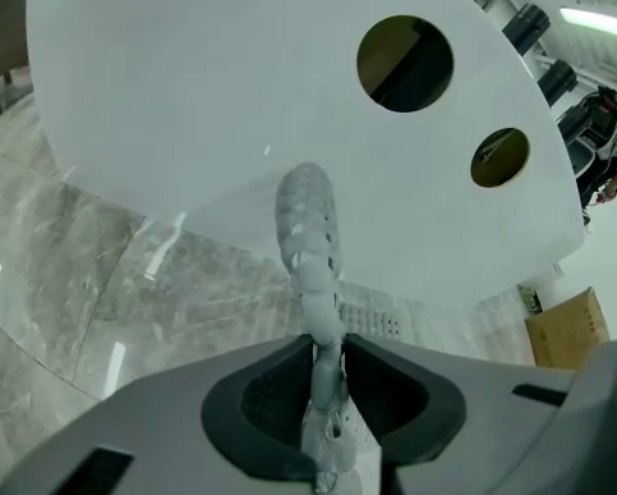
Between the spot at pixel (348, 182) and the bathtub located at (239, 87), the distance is 193 millimetres.
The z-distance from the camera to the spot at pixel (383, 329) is 494 millimetres.
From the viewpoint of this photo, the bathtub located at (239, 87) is 184 millimetres away.
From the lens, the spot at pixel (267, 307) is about 416 millimetres away.
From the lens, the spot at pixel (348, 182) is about 278 millimetres away.
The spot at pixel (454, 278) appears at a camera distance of 467 millimetres.
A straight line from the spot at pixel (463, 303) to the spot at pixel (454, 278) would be 278 millimetres long.
